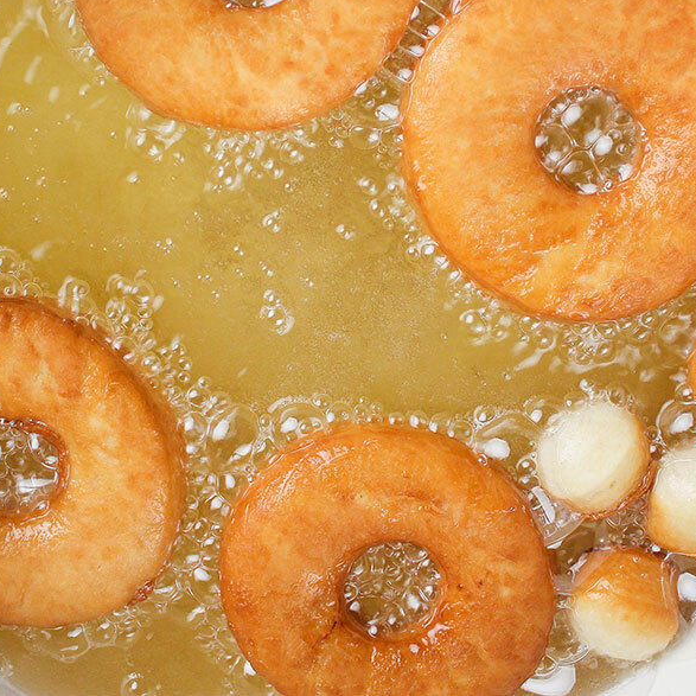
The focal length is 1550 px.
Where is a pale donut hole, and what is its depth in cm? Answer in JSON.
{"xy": [594, 457], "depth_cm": 36.0}
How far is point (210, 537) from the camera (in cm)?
37.7
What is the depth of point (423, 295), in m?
0.375
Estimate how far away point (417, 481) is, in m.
0.357
